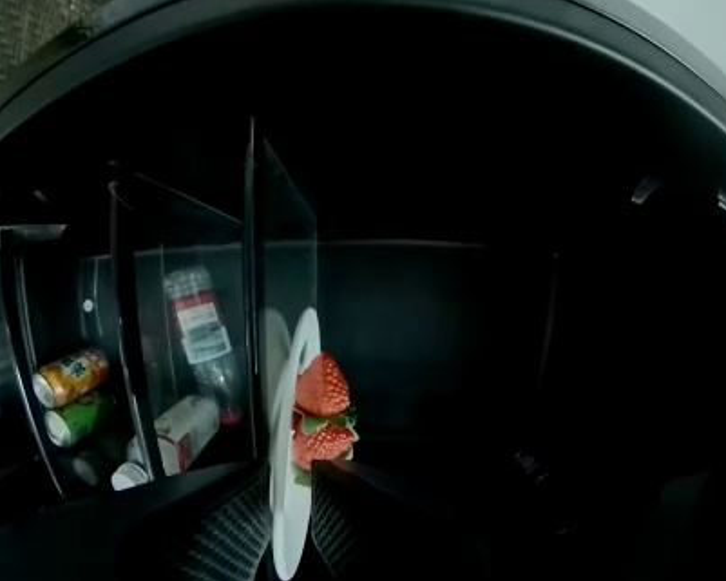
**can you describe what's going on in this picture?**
a gripper is holding a white plate with red strawberries on it, in front of a dark space with shelves that looks like the inside of a fridge. the view seems turned sideways, with a couple of cans and some bottle-like containers over on the left. most of the right side is too dark to make out.

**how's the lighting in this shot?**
very dark, especially on the right

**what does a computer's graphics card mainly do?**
renders images for the display

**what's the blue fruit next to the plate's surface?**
the fruit there is red, not blue, and looks like strawberries.

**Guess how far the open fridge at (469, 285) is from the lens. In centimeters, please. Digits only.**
36.7

